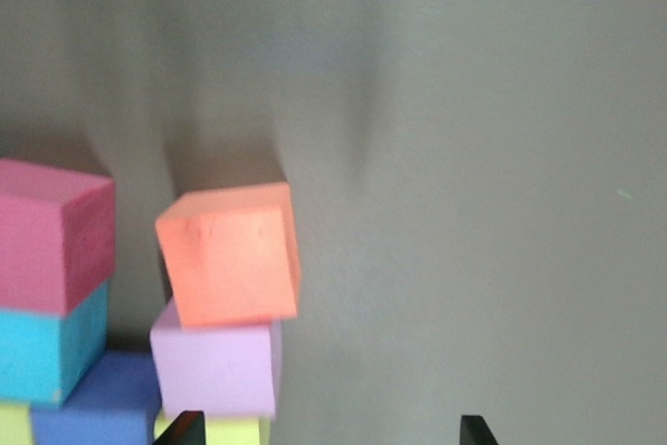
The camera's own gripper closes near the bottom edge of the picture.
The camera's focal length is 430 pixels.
planar gripper move to the pink block at [56, 211]: 13.2 cm to the left, 8.7 cm up
Gripper-view vertical move to the orange block at [227, 239]: up
lateral gap from the gripper to the orange block at [227, 239]: 5.4 cm to the left
the yellow block at [18, 418] distance (gripper tips): 19.5 cm
